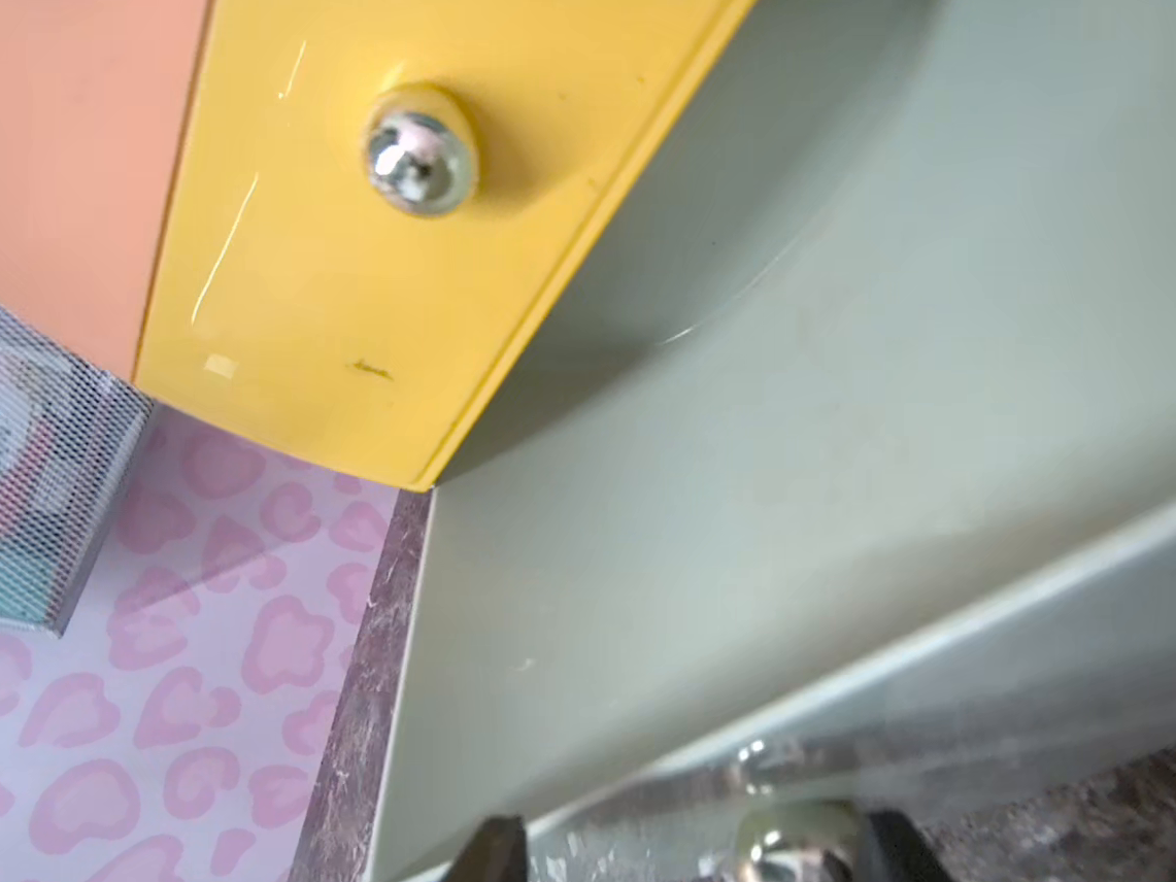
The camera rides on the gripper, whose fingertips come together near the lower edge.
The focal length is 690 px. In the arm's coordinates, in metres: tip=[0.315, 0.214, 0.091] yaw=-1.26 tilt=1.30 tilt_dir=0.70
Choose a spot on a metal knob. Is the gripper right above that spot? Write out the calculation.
Metal knob: pixel (800, 877)
Going straight down, the gripper lands at: (781, 871)
Offset right in the picture ≈ 0.002 m
Offset up in the picture ≈ -0.002 m
Picture right, in the arm's axes = (cos(yaw), sin(yaw)) = (cos(-1.26), sin(-1.26)) = (0.306, -0.952)
Picture up, in the arm's axes = (-sin(yaw), cos(yaw)) = (0.952, 0.306)
Move = offset right · picture right + offset up · picture up = 0.002 · (0.306, -0.952) + (-0.002) · (0.952, 0.306) = (-0.001, -0.003) m
New position = tip + move = (0.315, 0.214) + (-0.001, -0.003) = (0.314, 0.211) m
Length of the move = √((-0.001)² + (-0.003)²) = 0.003 m
Lined up (within 0.02 m)? 0.003 < 0.02, so yes
